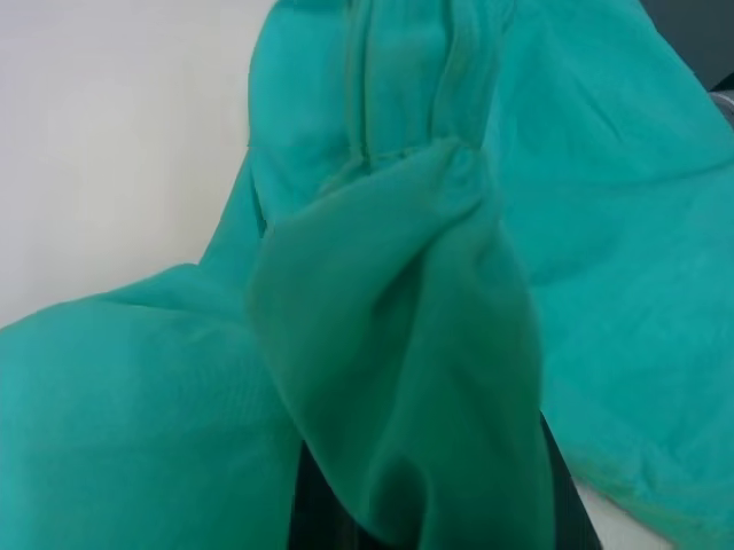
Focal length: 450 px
real distance the surface at (280, 17) to the surface at (531, 101) (meters) = 0.121
distance camera to the surface at (159, 204) (meters) = 0.193
camera depth of the surface at (517, 497) (meters) = 0.066
distance the surface at (309, 22) to the surface at (517, 497) (meters) = 0.196
proximity winner the surface at (280, 17) vs the surface at (531, 101) = surface at (531, 101)
the surface at (21, 512) camera distance (meters) = 0.124
the surface at (641, 205) z distance from camera (meters) = 0.167
